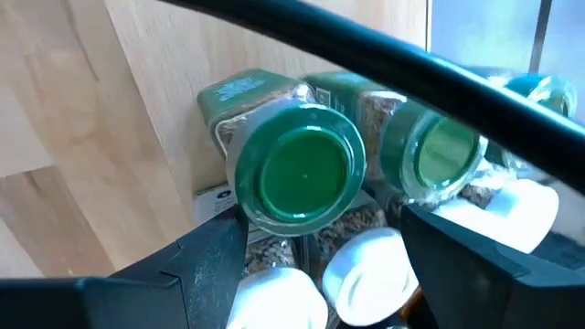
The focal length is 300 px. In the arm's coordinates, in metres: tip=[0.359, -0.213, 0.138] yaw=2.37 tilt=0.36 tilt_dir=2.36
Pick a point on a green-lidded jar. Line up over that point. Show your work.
Green-lidded jar: at (297, 174)
Going straight down, the gripper lands at: (246, 127)
Offset right in the image ≈ -0.015 m (as if seen from straight overhead; perspective puts the point's pixel right of the landing spot)
Offset up in the image ≈ 0.023 m (as if seen from straight overhead; perspective puts the point's pixel below the landing spot)
Image right, in the arm's axes = (cos(yaw), sin(yaw)) = (cos(2.37), sin(2.37)) = (-0.717, 0.697)
Image up, in the arm's axes = (-sin(yaw), cos(yaw)) = (-0.697, -0.717)
Move = offset right × image right + offset up × image up = -0.015 × (-0.717, 0.697) + 0.023 × (-0.697, -0.717) = (-0.005, -0.027) m
Target = tip + move = (0.359, -0.213) + (-0.005, -0.027) = (0.354, -0.240) m
Length of the move = √((-0.005)² + (-0.027)²) = 0.027 m
Lined up to begin with (within 0.02 m)? 0.027 ≥ 0.02, so no
